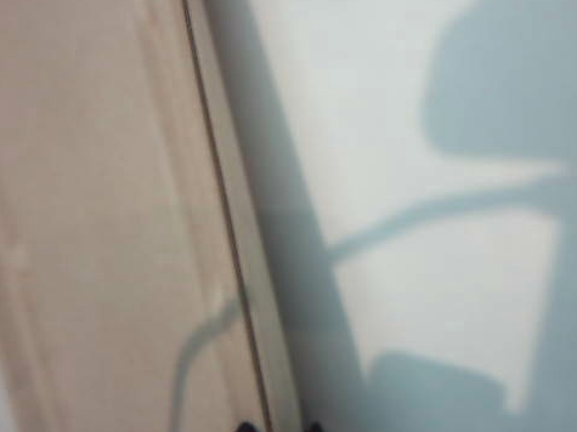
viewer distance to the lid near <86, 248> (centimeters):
15
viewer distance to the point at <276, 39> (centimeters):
12
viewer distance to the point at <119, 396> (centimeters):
15
